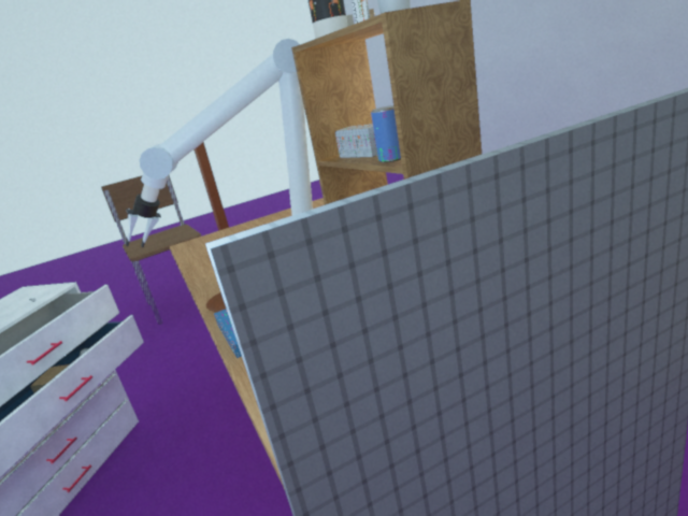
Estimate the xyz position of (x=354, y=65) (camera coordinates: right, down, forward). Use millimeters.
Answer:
(28, -552, 1295)

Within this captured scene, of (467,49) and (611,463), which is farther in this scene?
(467,49)

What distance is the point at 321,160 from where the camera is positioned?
1285mm

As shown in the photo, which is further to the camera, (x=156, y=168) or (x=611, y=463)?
(x=156, y=168)

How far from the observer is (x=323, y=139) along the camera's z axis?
4.243ft

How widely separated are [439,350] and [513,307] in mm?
128

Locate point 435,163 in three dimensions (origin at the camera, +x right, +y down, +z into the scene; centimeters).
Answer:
(20.5, -21.1, 102.6)

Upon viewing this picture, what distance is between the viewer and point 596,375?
76.4 cm

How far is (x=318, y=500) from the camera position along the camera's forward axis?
56.0cm

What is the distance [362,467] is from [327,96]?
1.003m

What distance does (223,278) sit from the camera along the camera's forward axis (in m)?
0.431

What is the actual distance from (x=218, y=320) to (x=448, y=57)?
2.633ft

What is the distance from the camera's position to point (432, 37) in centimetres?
94.4

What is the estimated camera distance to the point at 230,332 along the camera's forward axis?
104.0cm

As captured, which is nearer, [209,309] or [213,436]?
[209,309]

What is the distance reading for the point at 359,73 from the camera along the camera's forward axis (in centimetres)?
131.1

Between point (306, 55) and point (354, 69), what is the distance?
155 millimetres
